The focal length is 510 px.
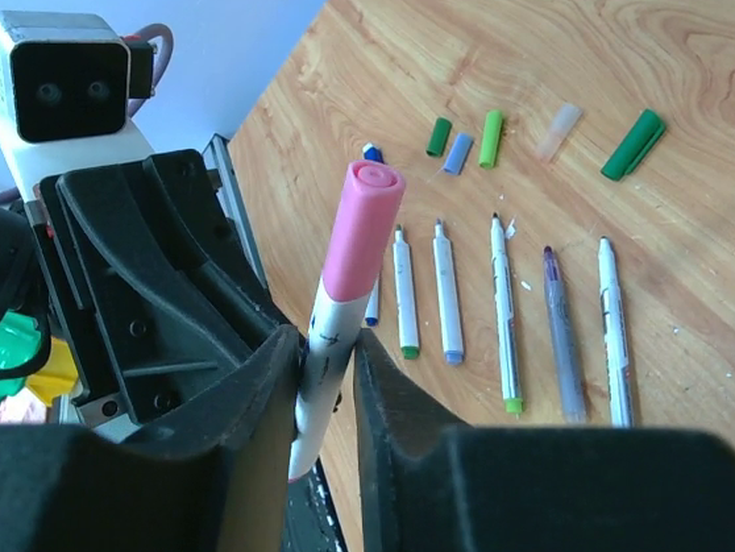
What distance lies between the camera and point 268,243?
57.1 centimetres

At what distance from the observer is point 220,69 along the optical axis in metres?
0.72

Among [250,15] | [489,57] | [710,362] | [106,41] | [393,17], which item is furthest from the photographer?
[250,15]

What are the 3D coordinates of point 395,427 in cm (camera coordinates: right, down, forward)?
(0.4, 2.3, 7.8)

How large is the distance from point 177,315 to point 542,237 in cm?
24.0

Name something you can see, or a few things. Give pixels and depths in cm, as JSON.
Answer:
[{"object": "pink cap", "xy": [365, 228], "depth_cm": 10.6}]

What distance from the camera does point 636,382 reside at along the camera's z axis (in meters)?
0.26

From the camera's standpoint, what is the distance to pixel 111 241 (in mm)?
172

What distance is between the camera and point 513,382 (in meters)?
0.30

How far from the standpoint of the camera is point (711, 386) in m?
0.24

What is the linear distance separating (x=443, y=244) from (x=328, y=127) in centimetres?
24.9

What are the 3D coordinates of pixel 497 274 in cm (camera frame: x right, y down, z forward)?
(8.3, -0.1, 33.1)

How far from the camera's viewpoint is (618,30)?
333mm

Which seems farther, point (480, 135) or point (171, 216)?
point (480, 135)

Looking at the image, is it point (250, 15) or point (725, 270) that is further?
point (250, 15)

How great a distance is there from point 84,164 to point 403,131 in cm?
31.1

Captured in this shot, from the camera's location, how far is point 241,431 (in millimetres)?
74

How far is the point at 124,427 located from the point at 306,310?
29.1 centimetres
